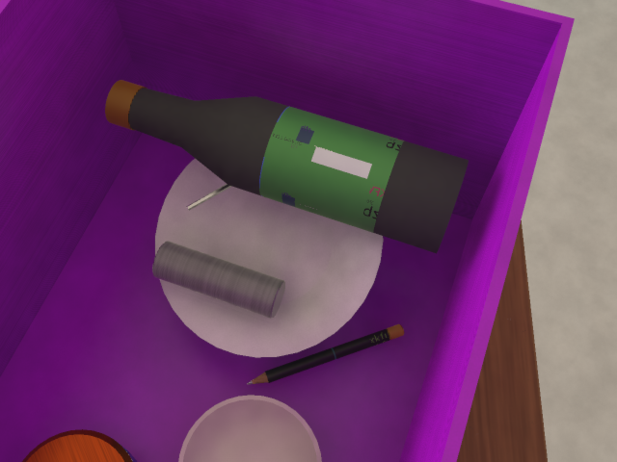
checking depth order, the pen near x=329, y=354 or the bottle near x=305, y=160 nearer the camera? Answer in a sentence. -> Between the pen near x=329, y=354 and the bottle near x=305, y=160, the one that comes first in depth is the bottle.
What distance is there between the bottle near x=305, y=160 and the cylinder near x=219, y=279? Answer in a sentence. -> A straight line from the bottle near x=305, y=160 to the cylinder near x=219, y=279 would be 10.1 cm long.
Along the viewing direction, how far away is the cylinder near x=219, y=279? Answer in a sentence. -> The cylinder near x=219, y=279 has a depth from the camera of 45.7 cm.
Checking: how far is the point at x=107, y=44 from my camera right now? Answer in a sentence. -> The distance from the camera to the point at x=107, y=44 comes out to 50.2 cm.
